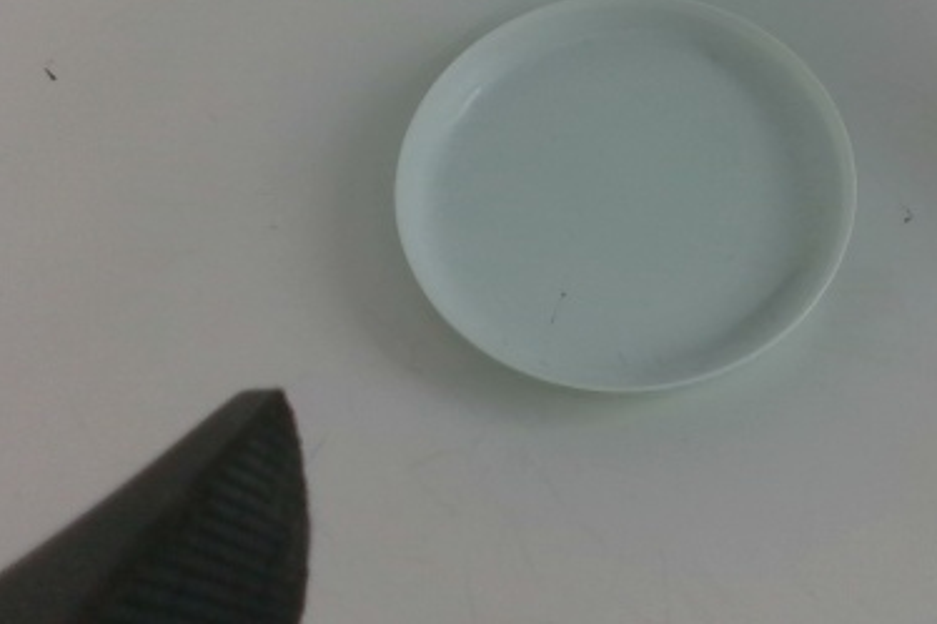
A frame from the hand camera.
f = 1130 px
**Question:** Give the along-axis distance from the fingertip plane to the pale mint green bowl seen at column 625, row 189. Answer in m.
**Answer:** 0.354

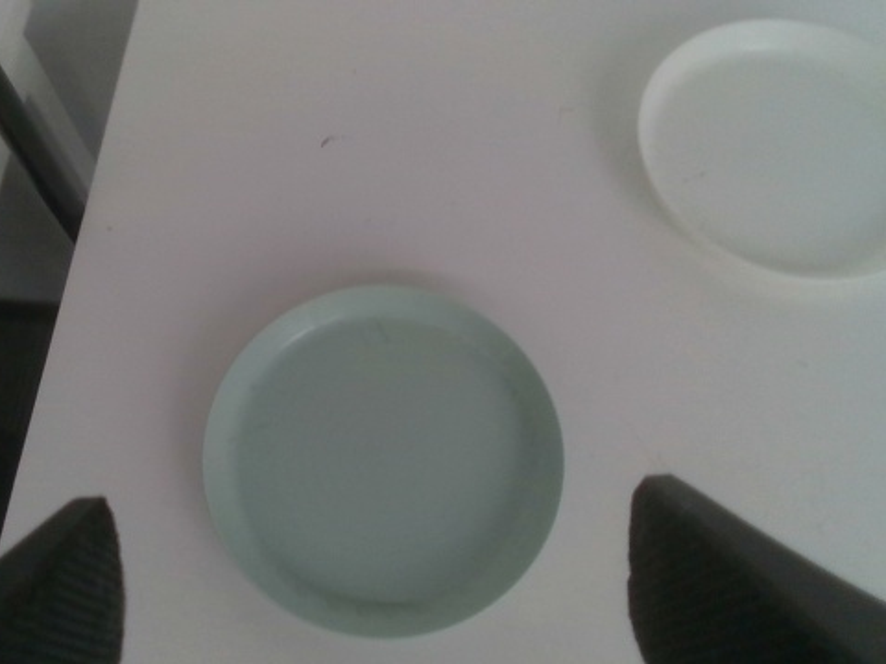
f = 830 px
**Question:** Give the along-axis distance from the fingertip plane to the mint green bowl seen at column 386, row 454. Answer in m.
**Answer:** 0.293

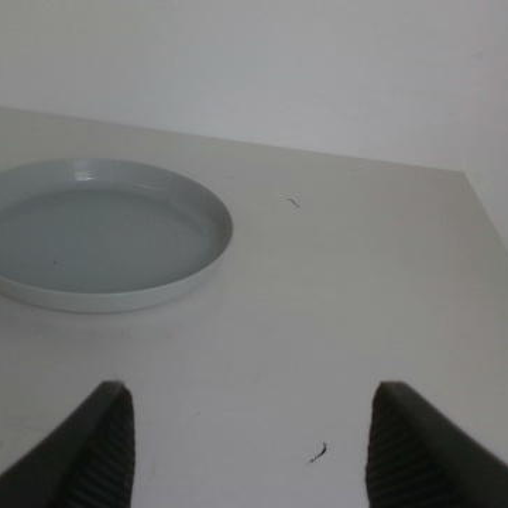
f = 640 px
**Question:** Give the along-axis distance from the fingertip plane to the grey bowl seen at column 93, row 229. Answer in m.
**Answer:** 0.329

